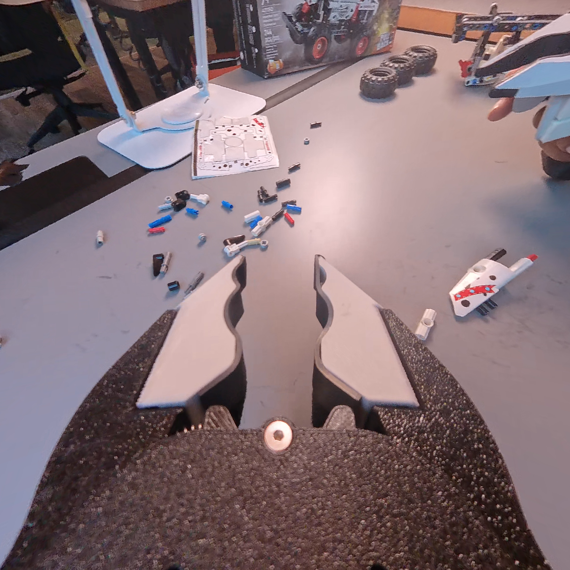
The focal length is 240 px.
I wonder if the point at (234, 83) is further away from the camera than the point at (504, 66). (Y/N) Answer: Y
How far do you reckon the point at (186, 80) is from the point at (194, 171)? Answer in a sentence. Answer: As the crow flies, the point at (186, 80) to the point at (194, 171) is 2.359 metres.
Depth of the point at (408, 105) minus depth of the point at (509, 356)? Answer in a sentence. Answer: The depth gap between the point at (509, 356) and the farther point at (408, 105) is 0.193 metres.
does the point at (186, 80) sit closer to the lens than the point at (194, 171) does
(Y/N) Answer: N
Give the 3D distance separating the point at (408, 105) and the point at (509, 356). Answer in a sentence. Answer: The estimated distance from the point at (509, 356) to the point at (408, 105) is 0.373 metres.
Compute the depth of the point at (517, 540) in camera coordinates. Answer in a sentence. Answer: The distance from the camera to the point at (517, 540) is 0.042 metres.
